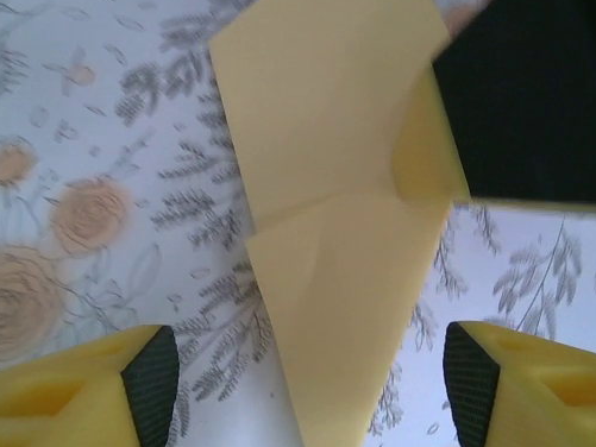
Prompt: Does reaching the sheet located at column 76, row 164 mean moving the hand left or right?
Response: left

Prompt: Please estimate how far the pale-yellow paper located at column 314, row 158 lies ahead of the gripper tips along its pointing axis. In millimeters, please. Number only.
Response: 97

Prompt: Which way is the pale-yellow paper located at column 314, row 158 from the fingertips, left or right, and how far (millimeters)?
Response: 3 to the right

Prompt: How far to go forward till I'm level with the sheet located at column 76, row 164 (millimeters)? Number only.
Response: 100

